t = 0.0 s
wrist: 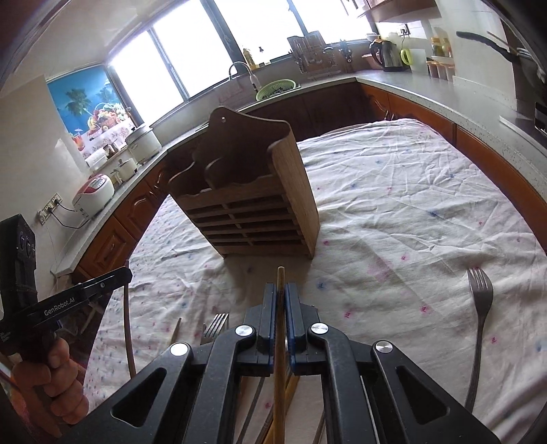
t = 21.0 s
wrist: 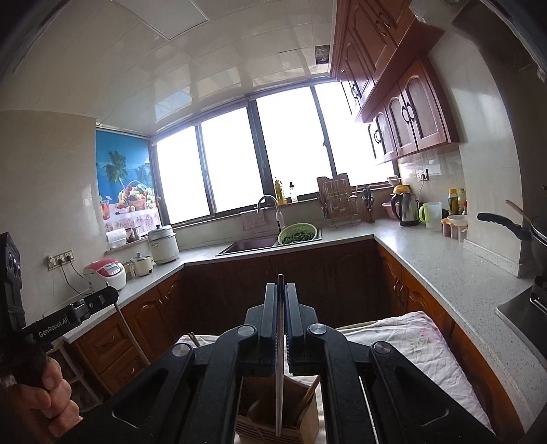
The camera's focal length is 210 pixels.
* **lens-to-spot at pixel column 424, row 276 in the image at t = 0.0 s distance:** 174 millimetres
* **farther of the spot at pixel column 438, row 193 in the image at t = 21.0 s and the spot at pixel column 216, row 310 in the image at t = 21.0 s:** the spot at pixel column 216, row 310 in the image at t = 21.0 s
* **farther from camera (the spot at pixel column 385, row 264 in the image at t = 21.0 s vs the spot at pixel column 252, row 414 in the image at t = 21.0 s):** the spot at pixel column 385, row 264 in the image at t = 21.0 s
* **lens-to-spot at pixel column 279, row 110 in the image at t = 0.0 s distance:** 1165 millimetres
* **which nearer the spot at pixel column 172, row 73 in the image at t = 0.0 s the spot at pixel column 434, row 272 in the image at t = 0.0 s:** the spot at pixel column 434, row 272 in the image at t = 0.0 s
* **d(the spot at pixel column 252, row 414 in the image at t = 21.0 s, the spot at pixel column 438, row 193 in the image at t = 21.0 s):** 1575 millimetres
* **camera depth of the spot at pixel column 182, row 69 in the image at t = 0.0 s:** 1482 millimetres
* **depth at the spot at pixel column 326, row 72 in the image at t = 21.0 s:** 1621 millimetres
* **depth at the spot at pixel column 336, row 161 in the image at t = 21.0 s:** 1947 millimetres
